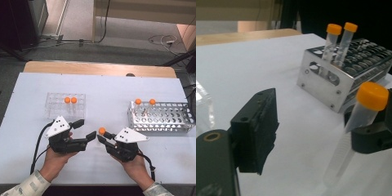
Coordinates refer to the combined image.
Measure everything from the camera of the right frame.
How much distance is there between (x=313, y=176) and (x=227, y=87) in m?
0.20

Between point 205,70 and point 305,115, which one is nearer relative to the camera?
point 305,115

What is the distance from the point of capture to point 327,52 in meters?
0.29

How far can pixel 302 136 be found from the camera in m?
0.25

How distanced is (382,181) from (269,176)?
14.1cm

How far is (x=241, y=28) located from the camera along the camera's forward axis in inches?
87.49

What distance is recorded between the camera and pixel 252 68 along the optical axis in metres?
0.37

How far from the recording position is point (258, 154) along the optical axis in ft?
0.26

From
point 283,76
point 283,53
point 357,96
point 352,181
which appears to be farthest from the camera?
point 283,53

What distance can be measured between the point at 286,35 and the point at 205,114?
1.619 ft

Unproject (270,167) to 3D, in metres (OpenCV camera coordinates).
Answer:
(-0.027, 0.079, 0.204)

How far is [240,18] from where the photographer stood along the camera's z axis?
1611 mm

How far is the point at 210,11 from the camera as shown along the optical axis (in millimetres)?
1453

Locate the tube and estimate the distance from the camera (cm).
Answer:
[371,97], 11.0 cm

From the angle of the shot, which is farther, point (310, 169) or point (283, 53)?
point (283, 53)

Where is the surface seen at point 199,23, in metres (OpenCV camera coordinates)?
(-1.091, -0.873, 2.189)

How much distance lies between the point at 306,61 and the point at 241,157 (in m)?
0.25

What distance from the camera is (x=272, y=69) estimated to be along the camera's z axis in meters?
0.38
